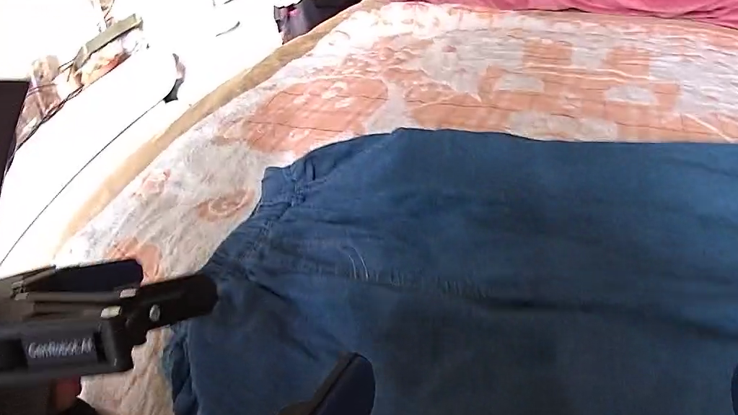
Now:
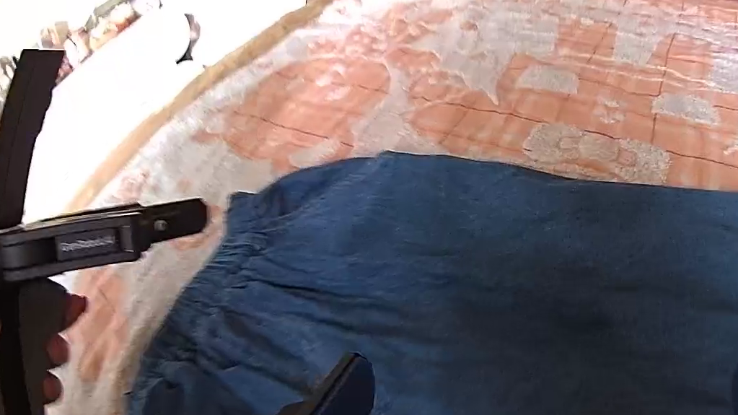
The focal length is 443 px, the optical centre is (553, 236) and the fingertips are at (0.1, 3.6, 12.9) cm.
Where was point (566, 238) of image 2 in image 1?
[544, 175]
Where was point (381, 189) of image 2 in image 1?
[398, 153]
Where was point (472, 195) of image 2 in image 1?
[469, 152]
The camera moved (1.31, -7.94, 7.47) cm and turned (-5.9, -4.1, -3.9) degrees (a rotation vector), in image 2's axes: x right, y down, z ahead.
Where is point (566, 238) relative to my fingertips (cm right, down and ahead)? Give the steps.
Match in image 1: (544, 175)
Lens distortion: small
Corrected for the turn = (544, 175) rotated by (5.9, 4.1, 3.9) degrees = (582, 128)
Parallax in y = 128 - 238 = -110 px
Pixels from centre = 128 - 236 = -108 px
Depth = (focal length × move down - pixels from centre × move ahead) / parallax = (443 × (-7.94) - (-108) × 7.47) / (-110) = (-3517.42 - (-806.76)) / (-110) = -2710.66 / (-110) = 24.6 cm
Right of the camera = (x - centre x) × depth / focal length = (566 - 553) × 24.6 / 443 = 0.7 cm
Down from the camera = (y - centre y) × depth / focal length = (238 - 236) × 24.6 / 443 = 0.1 cm
From the fingertips = (right, down, depth) - fingertips = (0.7, 0.1, 24.6) - (0.1, 3.6, 12.9) = (0.6, -3.5, 11.7) cm
Is that point where the fingertips would close? no
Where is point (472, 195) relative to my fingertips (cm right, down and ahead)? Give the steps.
Match in image 1: (469, 152)
Lens distortion: small
Corrected for the turn = (469, 152) rotated by (5.9, 4.1, 3.9) degrees = (507, 100)
Parallax in y = 100 - 195 = -95 px
Pixels from centre = 100 - 236 = -136 px
Depth = (focal length × move down - pixels from centre × move ahead) / parallax = (443 × (-7.94) - (-136) × 7.47) / (-95) = (-3517.42 - (-1015.92)) / (-95) = -2501.5 / (-95) = 26.3 cm
Right of the camera = (x - centre x) × depth / focal length = (472 - 553) × 26.3 / 443 = -4.8 cm
Down from the camera = (y - centre y) × depth / focal length = (195 - 236) × 26.3 / 443 = -2.4 cm
From the fingertips = (right, down, depth) - fingertips = (-4.8, -2.4, 26.3) - (0.1, 3.6, 12.9) = (-4.9, -6.0, 13.4) cm
Is that point where the fingertips would close? no
